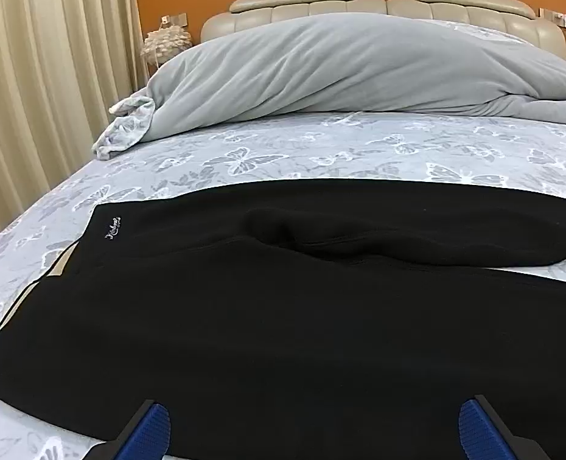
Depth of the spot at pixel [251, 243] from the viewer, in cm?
Approximately 33.8 cm

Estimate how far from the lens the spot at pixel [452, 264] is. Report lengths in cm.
Approximately 30.6 cm

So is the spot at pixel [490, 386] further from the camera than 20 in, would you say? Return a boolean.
False

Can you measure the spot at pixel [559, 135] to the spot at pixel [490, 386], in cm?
Approximately 85.8 cm

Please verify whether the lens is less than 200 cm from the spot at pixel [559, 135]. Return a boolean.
True

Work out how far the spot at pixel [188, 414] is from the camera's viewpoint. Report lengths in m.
Approximately 0.212 m

